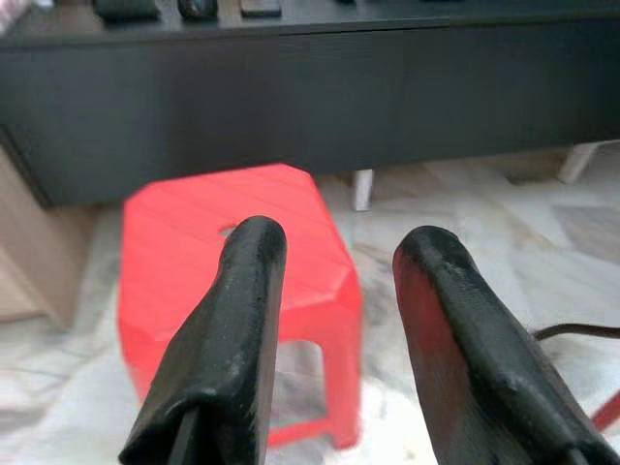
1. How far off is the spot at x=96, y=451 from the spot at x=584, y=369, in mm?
About 964 mm.
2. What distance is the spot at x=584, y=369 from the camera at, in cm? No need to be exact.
About 81 cm.
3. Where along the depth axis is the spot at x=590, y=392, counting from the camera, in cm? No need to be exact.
About 78 cm.
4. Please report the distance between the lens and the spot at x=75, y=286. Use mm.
About 895 mm.
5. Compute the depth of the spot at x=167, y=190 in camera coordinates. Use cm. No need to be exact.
About 54 cm.
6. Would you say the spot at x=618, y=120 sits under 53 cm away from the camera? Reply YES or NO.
NO.
